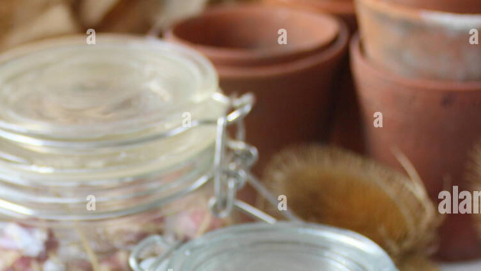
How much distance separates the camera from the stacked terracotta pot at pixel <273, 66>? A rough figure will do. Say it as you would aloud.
fifty-one centimetres
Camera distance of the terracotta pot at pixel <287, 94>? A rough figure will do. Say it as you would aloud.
fifty-one centimetres
